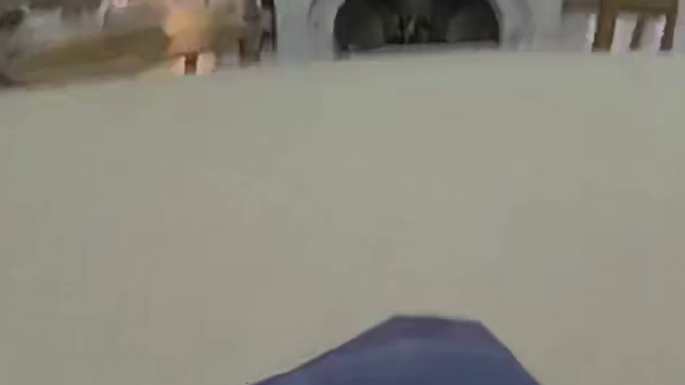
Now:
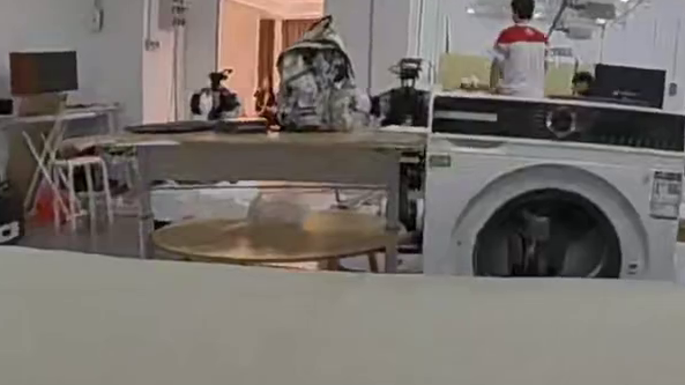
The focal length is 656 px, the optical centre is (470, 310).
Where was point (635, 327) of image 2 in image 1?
[484, 103]
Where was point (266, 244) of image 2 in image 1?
[125, 52]
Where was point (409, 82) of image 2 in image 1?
out of view
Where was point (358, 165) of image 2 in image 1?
out of view
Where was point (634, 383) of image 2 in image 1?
[464, 171]
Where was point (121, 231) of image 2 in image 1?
out of view
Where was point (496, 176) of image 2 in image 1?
out of view
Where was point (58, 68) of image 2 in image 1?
out of view
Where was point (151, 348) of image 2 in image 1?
out of view
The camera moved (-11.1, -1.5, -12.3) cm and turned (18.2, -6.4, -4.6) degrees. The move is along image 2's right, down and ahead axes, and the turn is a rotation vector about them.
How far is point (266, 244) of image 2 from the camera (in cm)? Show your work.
Match in image 1: (125, 52)
Lens distortion: too large to triangulate
Depth by eye ≈ 176.4 cm
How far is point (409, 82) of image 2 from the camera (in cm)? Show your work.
Match in image 1: out of view, so can't triangulate
Depth by eye ≈ 279.5 cm
